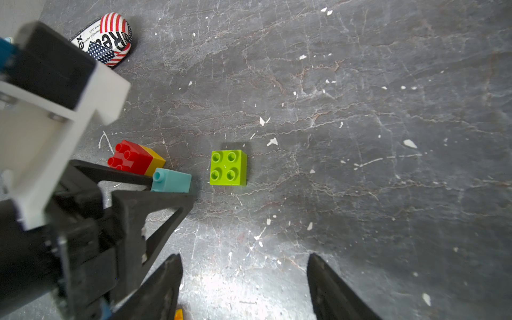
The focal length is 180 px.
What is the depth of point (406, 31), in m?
0.162
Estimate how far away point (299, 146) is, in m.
0.172
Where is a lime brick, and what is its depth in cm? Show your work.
Location: (228, 167)
Opposite edges: (228, 185), (229, 150)
Span in the image = √((229 − 228)² + (185 − 150)²) = 35 px
Physical span ≈ 3.1 cm
Distance from the camera = focal length × physical span / span in the image = 180 × 3.1 / 35 = 15.9 cm
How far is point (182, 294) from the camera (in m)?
0.181
